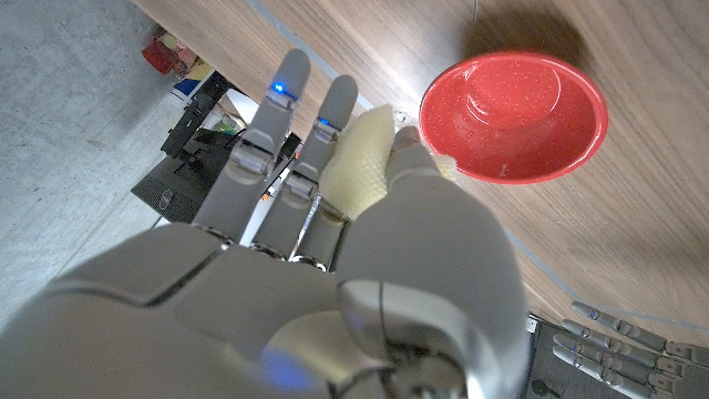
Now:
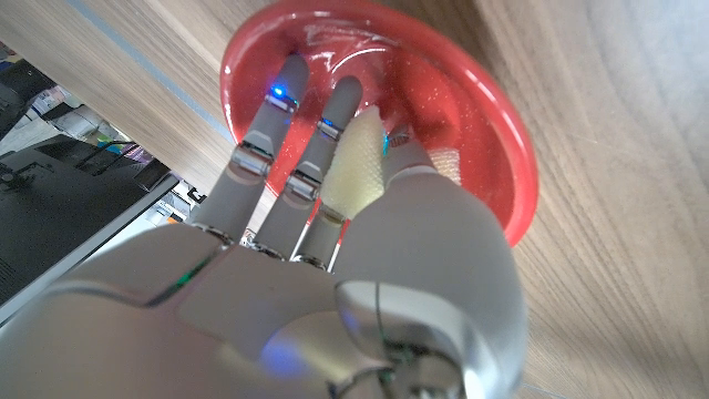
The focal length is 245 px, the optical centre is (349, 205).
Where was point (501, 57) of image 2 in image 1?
[583, 45]
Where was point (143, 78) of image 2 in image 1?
[319, 79]
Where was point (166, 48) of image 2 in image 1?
[350, 59]
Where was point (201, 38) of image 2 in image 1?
[380, 52]
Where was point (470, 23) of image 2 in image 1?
[565, 31]
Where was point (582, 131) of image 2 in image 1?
[636, 78]
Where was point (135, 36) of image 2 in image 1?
[329, 54]
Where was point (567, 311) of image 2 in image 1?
[640, 214]
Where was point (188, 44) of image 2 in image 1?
[369, 56]
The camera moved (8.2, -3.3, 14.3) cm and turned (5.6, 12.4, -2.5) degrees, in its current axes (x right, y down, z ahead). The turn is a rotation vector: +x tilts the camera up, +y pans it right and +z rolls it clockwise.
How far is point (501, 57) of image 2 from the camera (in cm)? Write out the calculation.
In image 1: (583, 45)
Lens distortion: small, but non-square pixels can throw off triangulation
Depth ≈ 10.5 cm
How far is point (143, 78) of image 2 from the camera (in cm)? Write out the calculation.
In image 1: (319, 79)
Lens distortion: small, but non-square pixels can throw off triangulation
Depth ≈ 24.8 cm
